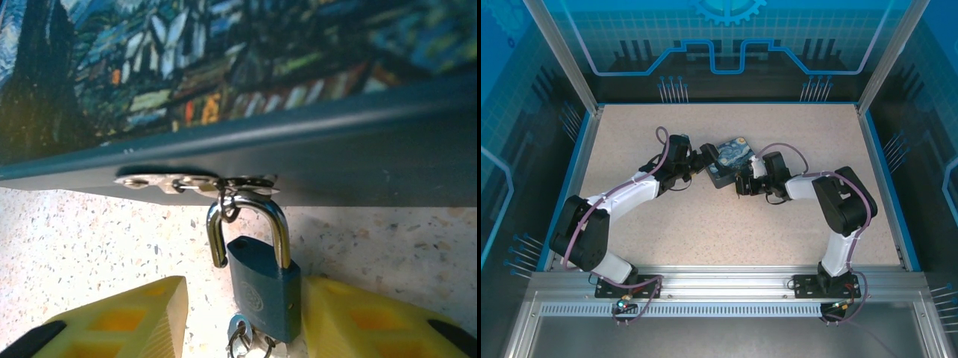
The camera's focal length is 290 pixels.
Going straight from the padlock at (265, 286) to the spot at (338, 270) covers 30 millimeters.
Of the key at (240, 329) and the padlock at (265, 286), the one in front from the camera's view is the padlock.
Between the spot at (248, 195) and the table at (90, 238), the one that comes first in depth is the spot at (248, 195).
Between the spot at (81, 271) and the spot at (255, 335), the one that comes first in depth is the spot at (255, 335).
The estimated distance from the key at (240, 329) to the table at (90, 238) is 121 millimeters.
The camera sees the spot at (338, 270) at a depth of 94 millimeters.
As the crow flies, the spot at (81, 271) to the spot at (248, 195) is 161 millimeters.
